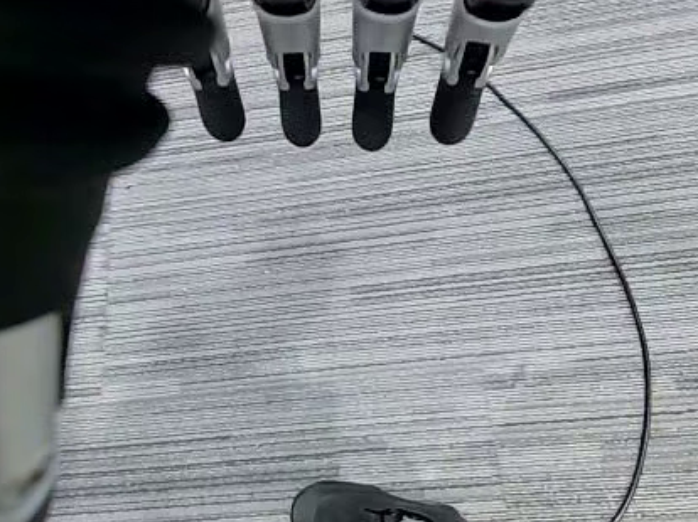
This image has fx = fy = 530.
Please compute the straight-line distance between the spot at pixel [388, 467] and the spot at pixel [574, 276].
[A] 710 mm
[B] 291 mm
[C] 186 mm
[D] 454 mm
B
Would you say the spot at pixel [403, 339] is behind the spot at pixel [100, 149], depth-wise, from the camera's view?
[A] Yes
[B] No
A
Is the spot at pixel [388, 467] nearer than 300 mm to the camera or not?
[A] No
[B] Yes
A
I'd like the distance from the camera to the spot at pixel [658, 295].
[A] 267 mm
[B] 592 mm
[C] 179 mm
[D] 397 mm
B
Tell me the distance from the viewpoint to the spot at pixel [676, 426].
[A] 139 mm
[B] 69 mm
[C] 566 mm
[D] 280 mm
C
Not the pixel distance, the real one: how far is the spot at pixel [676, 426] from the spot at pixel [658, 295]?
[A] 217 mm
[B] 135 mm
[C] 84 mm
B
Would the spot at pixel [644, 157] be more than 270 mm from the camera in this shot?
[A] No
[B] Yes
B
